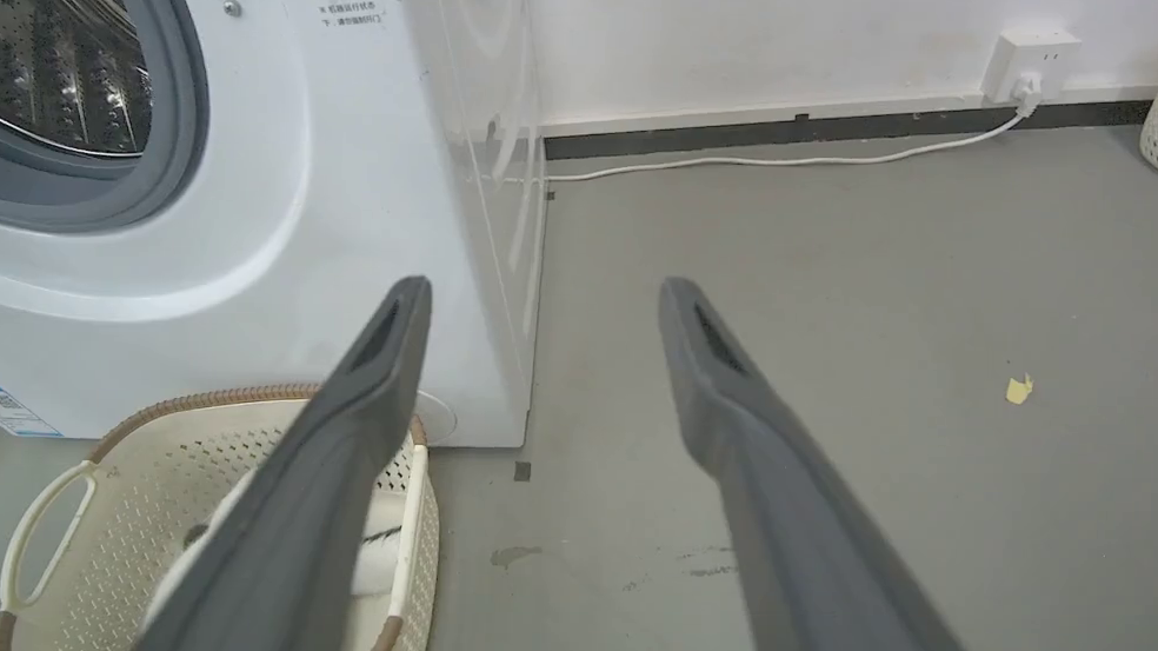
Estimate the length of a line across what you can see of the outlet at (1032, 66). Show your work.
Actual span ≈ 10.2 cm
Edge pixels: (989, 66), (1070, 66)
Span in the image = 1070 − 989 = 81 px
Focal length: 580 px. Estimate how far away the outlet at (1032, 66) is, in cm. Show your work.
Distance = focal length × actual span ÷ span in the image = 580 × 10.2 ÷ 81 = 73.0 cm
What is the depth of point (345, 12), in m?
0.28
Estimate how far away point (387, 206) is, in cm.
36.0
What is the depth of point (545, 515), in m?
0.54
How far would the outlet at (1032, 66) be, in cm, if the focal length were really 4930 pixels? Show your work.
Distance = focal length × actual span ÷ span in the image = 4930 × 10.2 ÷ 81 = 620.8 cm
